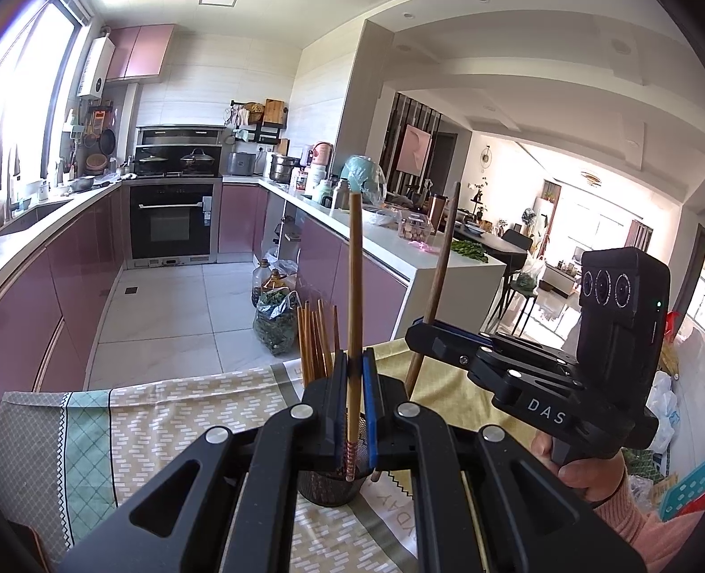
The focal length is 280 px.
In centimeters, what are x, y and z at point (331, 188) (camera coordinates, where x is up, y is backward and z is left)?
(54.6, -146.3, 11.7)

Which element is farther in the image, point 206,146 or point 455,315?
point 206,146

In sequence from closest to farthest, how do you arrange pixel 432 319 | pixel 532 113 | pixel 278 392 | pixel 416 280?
pixel 432 319, pixel 278 392, pixel 416 280, pixel 532 113

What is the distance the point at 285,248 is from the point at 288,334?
61.9cm

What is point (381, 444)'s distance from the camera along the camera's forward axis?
0.066 m

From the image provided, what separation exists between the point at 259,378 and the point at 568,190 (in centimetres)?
729.4

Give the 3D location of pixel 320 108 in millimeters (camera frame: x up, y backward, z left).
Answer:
(1404, -1833, 249)

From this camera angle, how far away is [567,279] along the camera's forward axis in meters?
3.601

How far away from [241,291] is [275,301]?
68.4 cm

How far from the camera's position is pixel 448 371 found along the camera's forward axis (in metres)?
0.493

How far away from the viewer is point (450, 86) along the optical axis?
2255mm

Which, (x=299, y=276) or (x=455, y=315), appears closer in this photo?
(x=455, y=315)

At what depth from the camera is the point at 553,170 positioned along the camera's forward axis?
4.681m

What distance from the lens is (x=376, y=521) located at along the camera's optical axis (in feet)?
0.727

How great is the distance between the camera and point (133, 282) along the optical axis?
1.672 metres

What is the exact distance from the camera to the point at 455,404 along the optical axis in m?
0.415

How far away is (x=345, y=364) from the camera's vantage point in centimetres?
10.6

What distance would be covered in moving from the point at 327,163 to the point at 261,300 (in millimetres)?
1001

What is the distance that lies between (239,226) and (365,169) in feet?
4.127

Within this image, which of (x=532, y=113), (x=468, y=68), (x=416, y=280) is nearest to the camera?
(x=416, y=280)

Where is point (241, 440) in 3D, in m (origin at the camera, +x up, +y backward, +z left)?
(-0.045, -0.066, 0.032)

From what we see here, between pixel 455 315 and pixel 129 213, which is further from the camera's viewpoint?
pixel 129 213

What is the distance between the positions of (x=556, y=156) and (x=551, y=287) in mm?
2524
